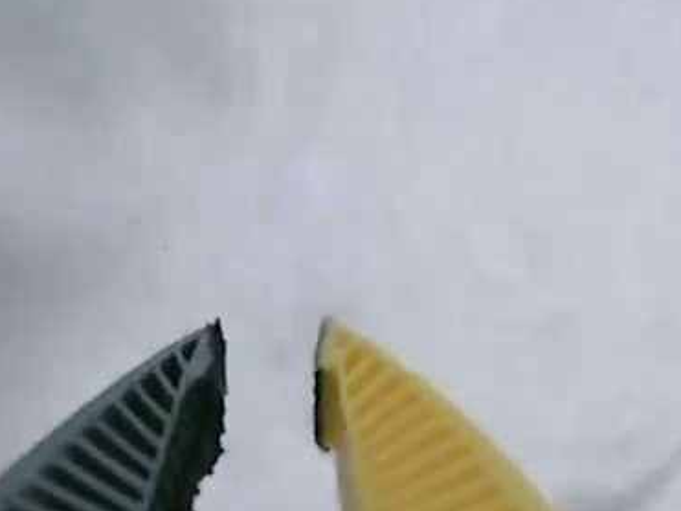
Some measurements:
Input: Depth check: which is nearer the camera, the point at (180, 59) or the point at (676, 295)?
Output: The point at (180, 59)
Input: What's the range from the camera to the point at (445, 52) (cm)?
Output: 14.4 cm
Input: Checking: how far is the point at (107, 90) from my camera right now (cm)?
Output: 14.2 cm
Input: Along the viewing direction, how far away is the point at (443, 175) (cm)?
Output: 15.5 cm
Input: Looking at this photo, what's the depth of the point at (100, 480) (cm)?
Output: 9.5 cm
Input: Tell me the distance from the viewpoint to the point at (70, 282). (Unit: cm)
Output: 15.8 cm
